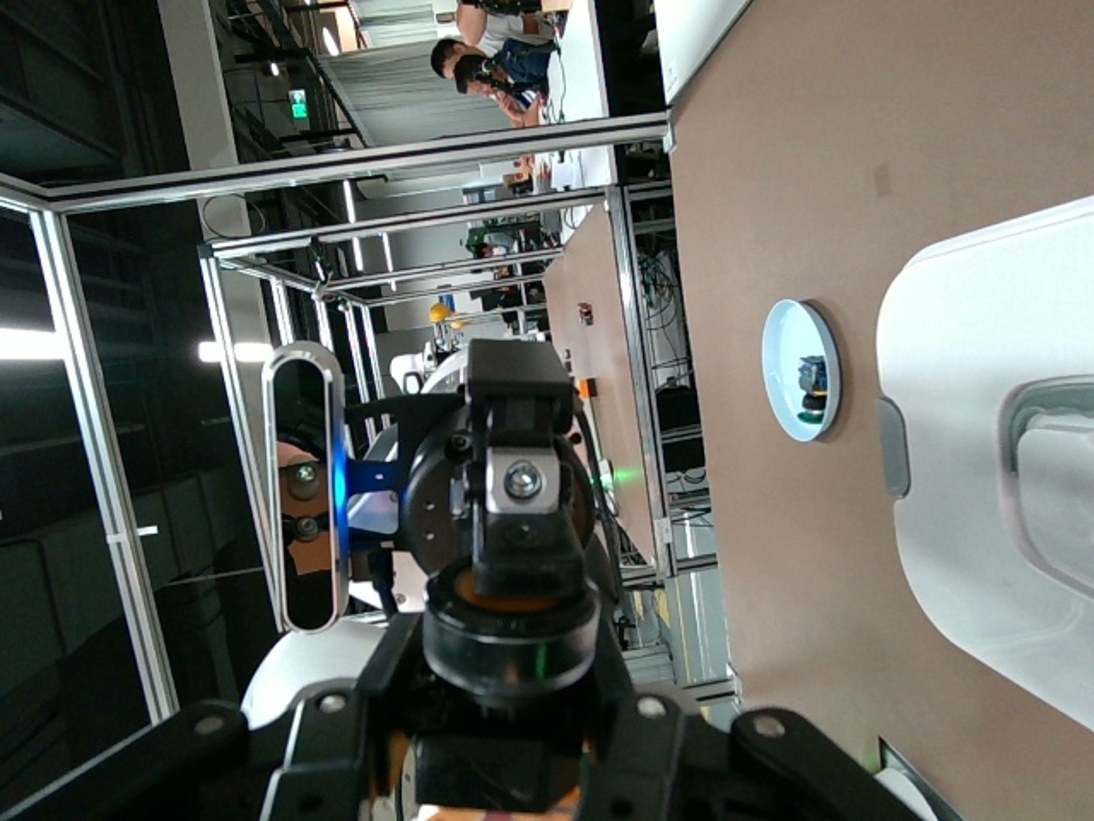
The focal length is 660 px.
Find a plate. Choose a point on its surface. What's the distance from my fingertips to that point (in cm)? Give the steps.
Where the fingertips would meet: at (507, 654), depth ≈ 16.4 cm
Plate: at (795, 332), depth ≈ 83.7 cm
Ahead = object depth - fingertip depth = 83.7 - 16.4 = 67.3 cm
Right of the fingertips ≈ 32.1 cm
Down from the fingertips ≈ -16.2 cm
Total distance = sqrt(ahead^2 + right^2 + down^2) = sqrt(67.3^2 + 32.1^2 + (-16.2)^2) = 76.3 cm
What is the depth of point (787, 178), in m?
0.828
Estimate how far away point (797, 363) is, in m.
0.840
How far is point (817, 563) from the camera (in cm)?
90.5
